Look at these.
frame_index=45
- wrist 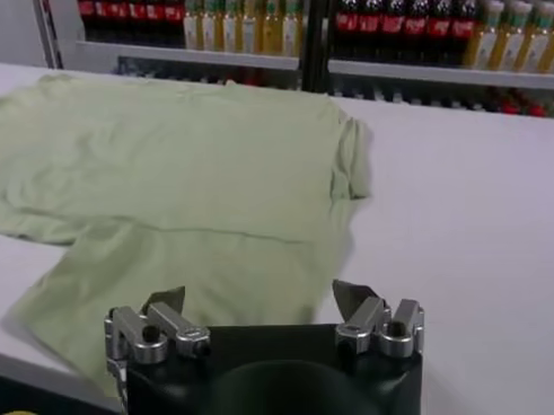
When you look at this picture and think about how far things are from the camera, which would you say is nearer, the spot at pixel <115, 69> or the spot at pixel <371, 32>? the spot at pixel <371, 32>
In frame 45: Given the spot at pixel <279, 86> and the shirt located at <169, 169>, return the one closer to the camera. the shirt located at <169, 169>
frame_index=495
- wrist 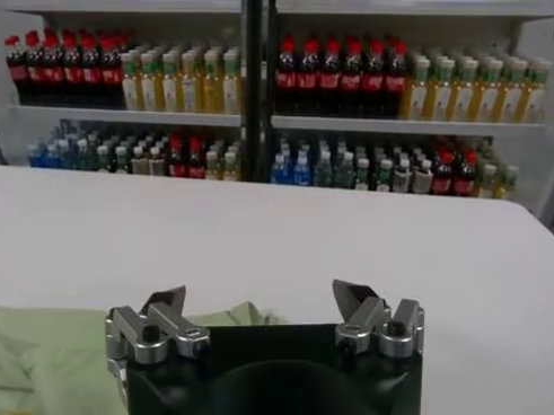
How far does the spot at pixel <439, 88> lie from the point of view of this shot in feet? roughly 4.1 ft
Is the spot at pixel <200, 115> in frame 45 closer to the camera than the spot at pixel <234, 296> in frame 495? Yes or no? no
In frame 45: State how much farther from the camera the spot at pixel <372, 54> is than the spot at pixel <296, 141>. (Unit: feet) roughly 2.7 ft
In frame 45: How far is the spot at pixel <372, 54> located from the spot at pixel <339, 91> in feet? roughly 0.7 ft
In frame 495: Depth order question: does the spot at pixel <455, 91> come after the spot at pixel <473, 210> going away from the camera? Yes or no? yes
